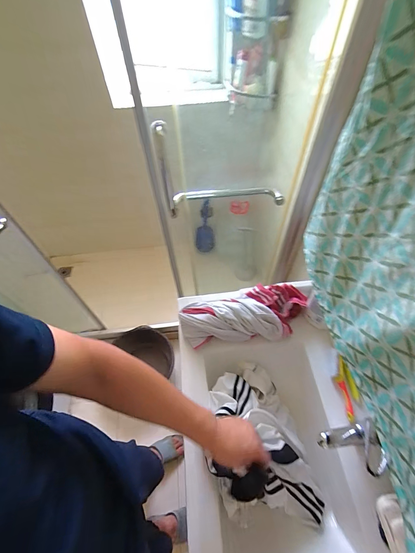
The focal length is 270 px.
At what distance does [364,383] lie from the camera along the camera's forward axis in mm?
418

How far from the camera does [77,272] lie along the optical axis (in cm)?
188.0

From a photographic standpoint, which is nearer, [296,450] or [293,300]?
[296,450]

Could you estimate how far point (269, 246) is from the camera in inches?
68.03

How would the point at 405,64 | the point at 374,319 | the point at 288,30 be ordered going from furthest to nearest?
the point at 288,30 > the point at 374,319 > the point at 405,64

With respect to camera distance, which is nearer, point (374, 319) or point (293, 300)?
point (374, 319)

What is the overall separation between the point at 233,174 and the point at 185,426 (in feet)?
4.259

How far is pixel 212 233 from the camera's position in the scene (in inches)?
72.58

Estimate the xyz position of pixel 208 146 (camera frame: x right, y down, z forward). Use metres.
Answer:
(0.007, -0.652, 1.358)

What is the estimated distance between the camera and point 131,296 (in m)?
1.775

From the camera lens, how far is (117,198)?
1.789 m

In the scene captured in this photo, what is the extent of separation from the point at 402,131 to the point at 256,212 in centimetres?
129.1

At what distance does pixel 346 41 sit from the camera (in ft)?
1.844

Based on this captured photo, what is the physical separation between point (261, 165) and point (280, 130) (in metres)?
0.201

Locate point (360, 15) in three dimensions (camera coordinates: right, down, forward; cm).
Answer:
(29.5, -50.3, 52.4)

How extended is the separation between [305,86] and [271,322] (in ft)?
2.940

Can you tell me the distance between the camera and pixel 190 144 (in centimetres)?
134.2

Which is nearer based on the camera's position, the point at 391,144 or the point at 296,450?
the point at 391,144

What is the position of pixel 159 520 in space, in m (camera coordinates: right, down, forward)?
(-0.203, 1.039, 1.104)

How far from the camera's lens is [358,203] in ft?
1.279

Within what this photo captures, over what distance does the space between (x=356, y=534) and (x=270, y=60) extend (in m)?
1.547

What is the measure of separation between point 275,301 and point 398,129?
48.1cm

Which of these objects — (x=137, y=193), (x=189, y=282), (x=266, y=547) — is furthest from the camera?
(x=189, y=282)
